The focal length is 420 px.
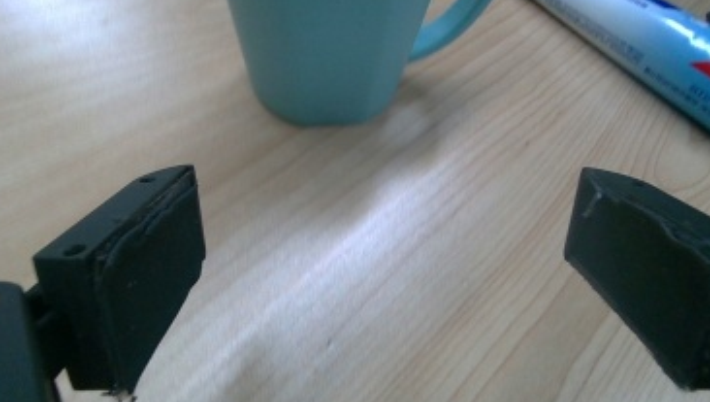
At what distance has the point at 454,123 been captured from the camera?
20.2 cm

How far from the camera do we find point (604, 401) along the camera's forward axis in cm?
14.2

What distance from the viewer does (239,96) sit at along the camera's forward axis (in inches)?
7.82

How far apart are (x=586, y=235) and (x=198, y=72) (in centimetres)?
18.5

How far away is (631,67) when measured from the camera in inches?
8.81

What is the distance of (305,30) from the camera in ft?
0.474

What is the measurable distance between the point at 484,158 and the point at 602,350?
90 mm

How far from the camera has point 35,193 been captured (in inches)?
6.42

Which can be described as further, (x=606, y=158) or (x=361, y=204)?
(x=606, y=158)

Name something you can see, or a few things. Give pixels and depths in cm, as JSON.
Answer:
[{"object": "mug", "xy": [330, 33], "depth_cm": 14.6}, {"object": "tube", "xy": [646, 41], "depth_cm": 21.2}]

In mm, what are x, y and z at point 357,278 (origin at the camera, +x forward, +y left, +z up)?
(157, -1, -29)

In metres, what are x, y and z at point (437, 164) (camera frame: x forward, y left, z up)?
(0.189, -0.037, 0.017)

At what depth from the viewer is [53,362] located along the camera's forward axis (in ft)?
0.198

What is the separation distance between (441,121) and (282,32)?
0.090 metres

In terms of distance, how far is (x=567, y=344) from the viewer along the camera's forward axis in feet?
0.496

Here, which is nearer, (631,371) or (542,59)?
(631,371)

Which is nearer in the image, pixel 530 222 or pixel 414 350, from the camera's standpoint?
pixel 414 350

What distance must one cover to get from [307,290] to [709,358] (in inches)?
4.54
